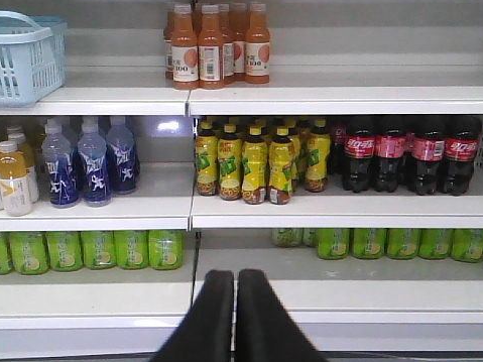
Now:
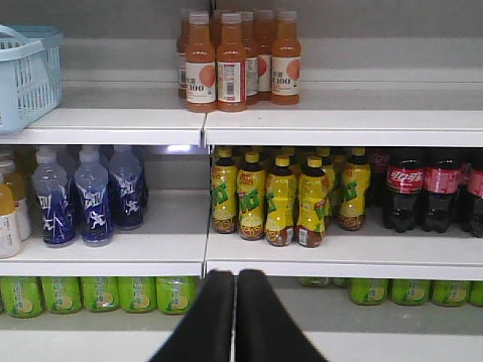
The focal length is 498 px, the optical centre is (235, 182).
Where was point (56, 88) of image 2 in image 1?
[61, 70]
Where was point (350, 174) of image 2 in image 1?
[313, 143]
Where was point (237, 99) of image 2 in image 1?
[216, 78]
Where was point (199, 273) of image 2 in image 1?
[185, 227]
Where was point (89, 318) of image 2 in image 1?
[89, 274]
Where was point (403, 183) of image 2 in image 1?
[358, 149]
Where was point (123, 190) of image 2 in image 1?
[119, 158]
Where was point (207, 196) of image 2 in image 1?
[191, 167]
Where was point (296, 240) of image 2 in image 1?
[268, 199]
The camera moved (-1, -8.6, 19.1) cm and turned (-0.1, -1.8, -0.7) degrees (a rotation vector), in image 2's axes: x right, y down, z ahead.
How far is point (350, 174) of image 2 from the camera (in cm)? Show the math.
Match in image 1: (313, 143)
Lens distortion: small
Corrected for the turn = (313, 143) rotated by (0.1, 1.8, 0.7) degrees = (330, 143)
Shift in y = 143 - 174 = -31 px
Pixels from centre = 143 - 182 = -39 px
Depth = (focal length * move down - pixels from centre * move ahead) / shift = (498 * (-8.6) - (-39) * 19.1) / (-31) = (-4282.8 - (-744.9)) / (-31) = -3537.9 / (-31) = 114.1 cm
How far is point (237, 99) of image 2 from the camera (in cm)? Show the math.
Match in image 1: (216, 78)
Lens distortion: small
Corrected for the turn = (216, 78) rotated by (0.1, 1.8, 0.7) degrees = (233, 77)
Shift in y = 77 - 99 = -22 px
Pixels from centre = 77 - 182 = -105 px
Depth = (focal length * move down - pixels from centre * move ahead) / shift = (498 * (-8.6) - (-105) * 19.1) / (-22) = (-4282.8 - (-2005.5)) / (-22) = -2277.3 / (-22) = 103.5 cm
